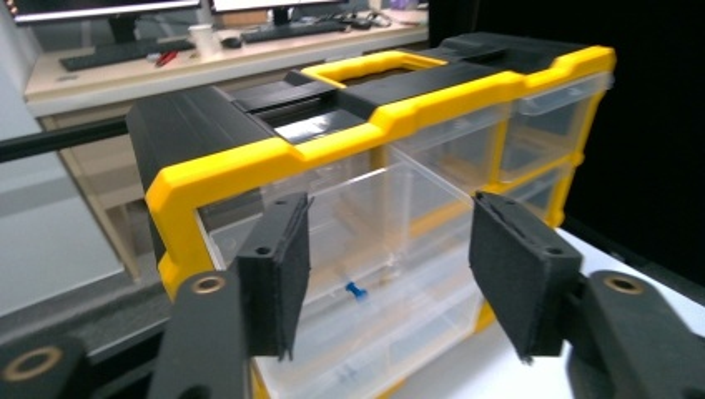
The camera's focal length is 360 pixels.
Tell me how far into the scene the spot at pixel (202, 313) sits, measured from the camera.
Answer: Around 2.3 in.
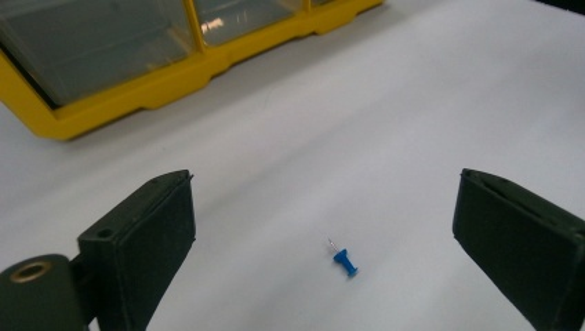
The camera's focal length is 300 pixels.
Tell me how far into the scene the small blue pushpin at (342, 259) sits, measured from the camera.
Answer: Around 6.6 in.
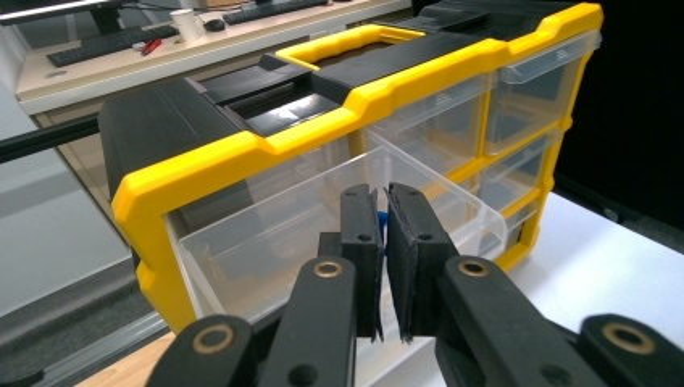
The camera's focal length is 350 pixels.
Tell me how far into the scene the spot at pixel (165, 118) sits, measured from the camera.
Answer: Around 8.0 in.
